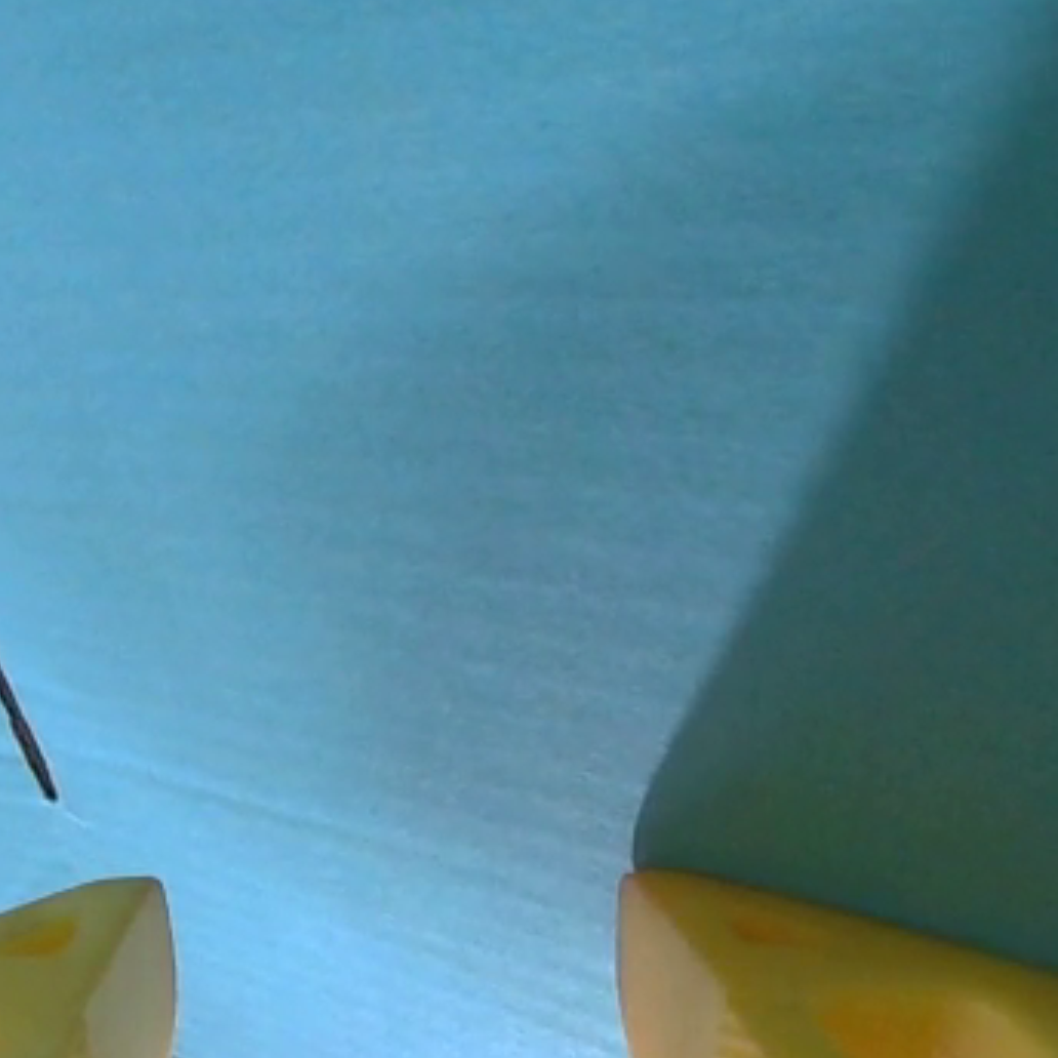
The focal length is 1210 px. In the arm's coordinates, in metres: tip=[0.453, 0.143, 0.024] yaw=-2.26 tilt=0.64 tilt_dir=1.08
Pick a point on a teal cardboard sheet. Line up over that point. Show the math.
Teal cardboard sheet: pixel (570, 318)
Going straight down, the gripper lands at: (472, 850)
Offset right in the picture ≈ 0.006 m
Offset up in the picture ≈ 0.050 m
Picture right, in the arm's axes = (cos(yaw), sin(yaw)) = (cos(-2.26), sin(-2.26)) = (-0.636, -0.772)
Picture up, in the arm's axes = (-sin(yaw), cos(yaw)) = (0.772, -0.636)
Move = offset right × picture right + offset up × picture up = 0.006 × (-0.636, -0.772) + 0.050 × (0.772, -0.636) = (0.035, -0.036) m
Goal = tip + move = (0.453, 0.143) + (0.035, -0.036) = (0.488, 0.107) m
Length of the move = √(0.035² + (-0.036)²) = 0.050 m
Lined up before the move (within 0.02 m)? 0.050 ≥ 0.02, so no
